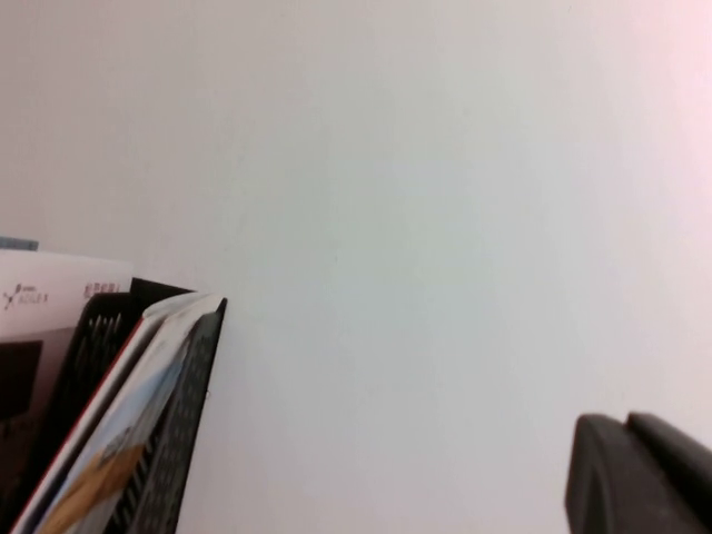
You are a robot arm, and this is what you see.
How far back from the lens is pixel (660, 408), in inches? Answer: Its depth is about 19.0in.
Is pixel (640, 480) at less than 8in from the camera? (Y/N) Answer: Y
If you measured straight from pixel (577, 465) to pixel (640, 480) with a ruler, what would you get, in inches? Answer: Somewhere around 0.9in.
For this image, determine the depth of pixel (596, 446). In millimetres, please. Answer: The camera is 102mm from pixel (596, 446).
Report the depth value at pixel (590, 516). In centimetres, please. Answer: About 10.2cm from the camera.
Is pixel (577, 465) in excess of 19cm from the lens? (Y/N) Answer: N
